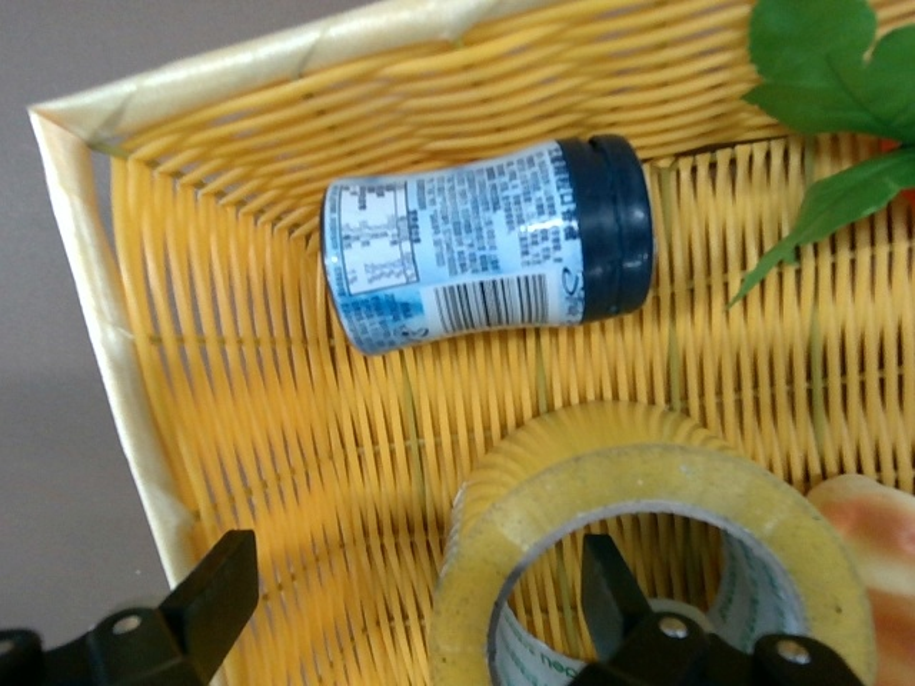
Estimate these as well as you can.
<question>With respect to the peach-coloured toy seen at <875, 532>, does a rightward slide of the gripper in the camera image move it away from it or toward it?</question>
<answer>toward it</answer>
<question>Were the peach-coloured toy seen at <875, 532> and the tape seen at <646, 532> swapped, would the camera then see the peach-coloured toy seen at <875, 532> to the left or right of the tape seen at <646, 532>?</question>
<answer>left</answer>
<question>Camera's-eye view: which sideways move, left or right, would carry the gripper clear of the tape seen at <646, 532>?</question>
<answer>left</answer>
